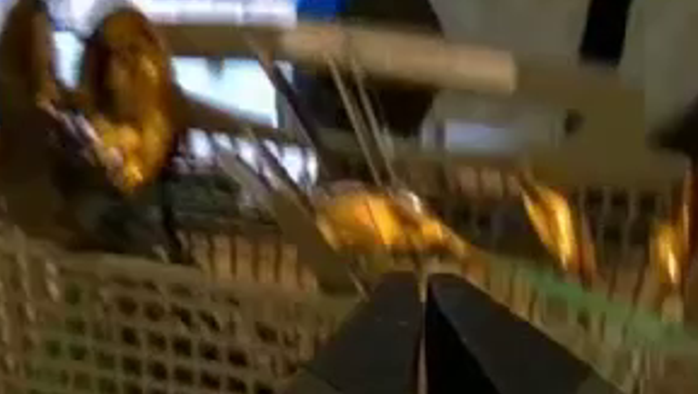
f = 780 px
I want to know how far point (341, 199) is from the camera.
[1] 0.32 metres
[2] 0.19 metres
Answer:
1
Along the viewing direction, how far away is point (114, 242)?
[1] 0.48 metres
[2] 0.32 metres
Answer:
2
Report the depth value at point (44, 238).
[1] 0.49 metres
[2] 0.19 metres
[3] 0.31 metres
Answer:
3
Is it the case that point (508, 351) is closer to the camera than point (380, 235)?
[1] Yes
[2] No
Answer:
1
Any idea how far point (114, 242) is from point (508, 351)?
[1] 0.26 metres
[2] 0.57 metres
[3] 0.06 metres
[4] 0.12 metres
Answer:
1
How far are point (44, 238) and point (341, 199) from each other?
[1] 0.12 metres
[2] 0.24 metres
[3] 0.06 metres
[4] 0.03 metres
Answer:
1
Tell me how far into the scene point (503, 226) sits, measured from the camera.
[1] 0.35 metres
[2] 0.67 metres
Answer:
1
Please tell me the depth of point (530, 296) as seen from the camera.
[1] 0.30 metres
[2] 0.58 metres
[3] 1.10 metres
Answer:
1
